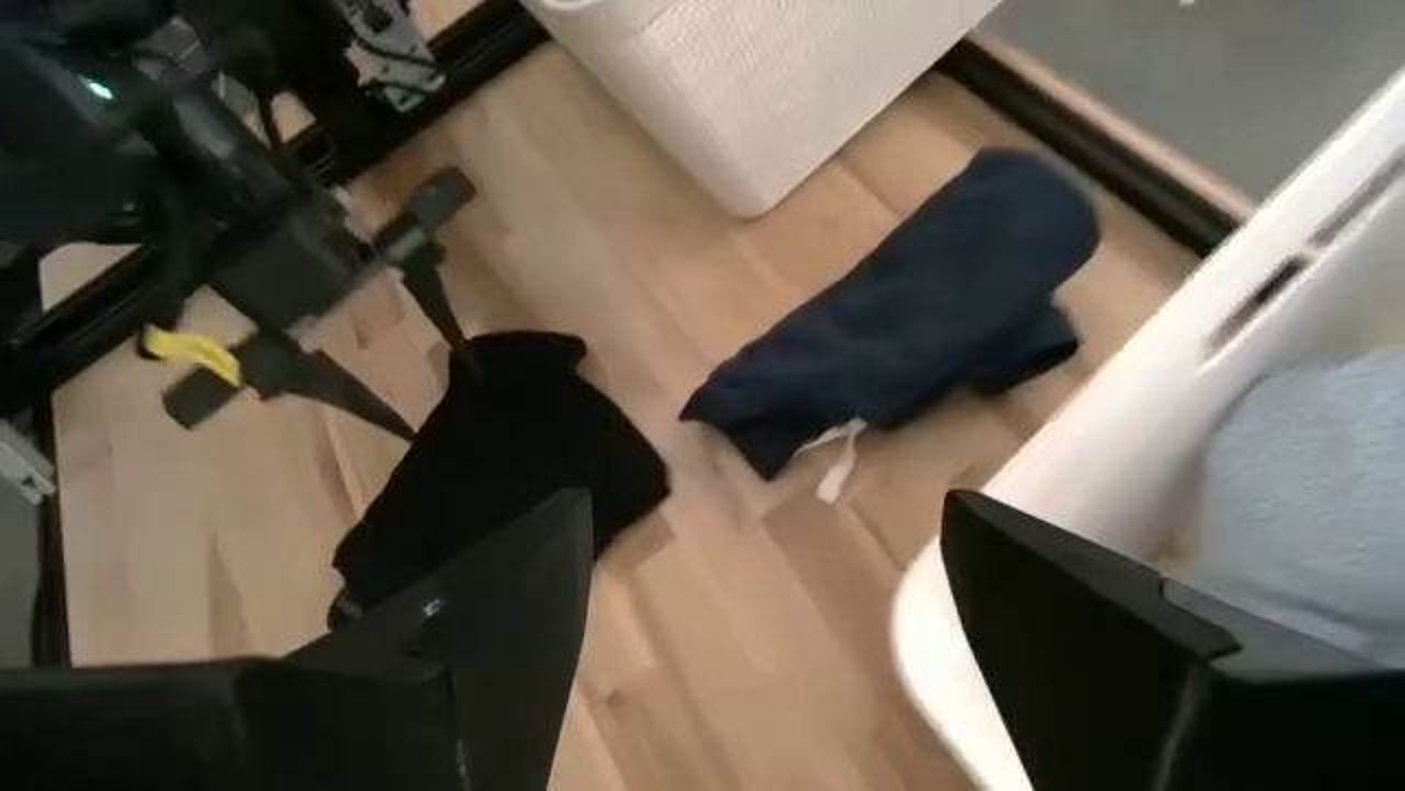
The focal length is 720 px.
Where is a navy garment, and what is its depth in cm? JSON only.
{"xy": [938, 319], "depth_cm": 35.2}
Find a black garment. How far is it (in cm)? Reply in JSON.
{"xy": [523, 438], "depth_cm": 45.0}
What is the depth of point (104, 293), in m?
0.62
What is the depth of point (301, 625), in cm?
44.8
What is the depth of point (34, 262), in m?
0.68
